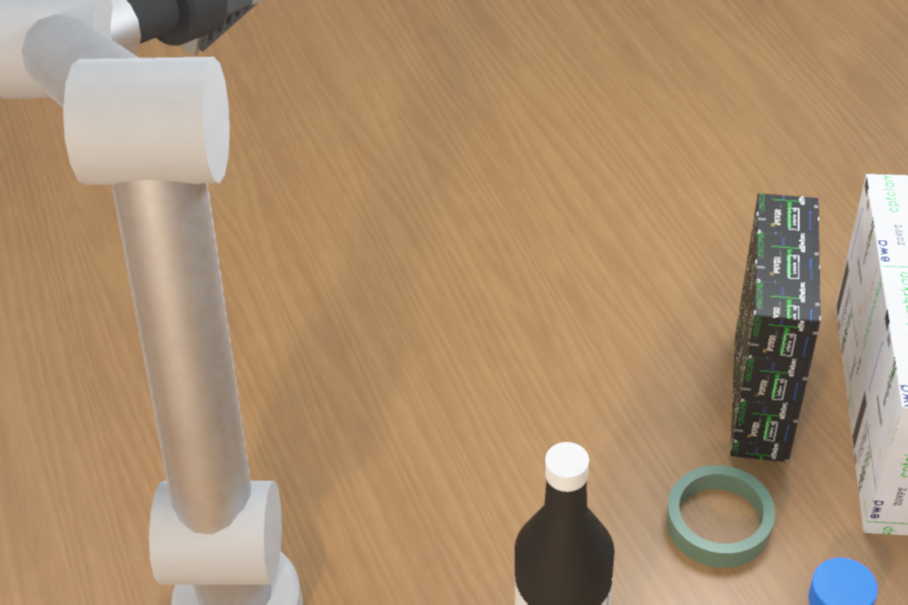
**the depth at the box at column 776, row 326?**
1.21 meters

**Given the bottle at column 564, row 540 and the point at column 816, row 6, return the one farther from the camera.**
The point at column 816, row 6

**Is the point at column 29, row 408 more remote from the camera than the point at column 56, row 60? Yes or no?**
Yes

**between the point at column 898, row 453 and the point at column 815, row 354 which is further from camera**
The point at column 815, row 354

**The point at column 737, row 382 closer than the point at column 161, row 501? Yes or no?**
No

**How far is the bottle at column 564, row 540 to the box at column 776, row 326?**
0.31 meters

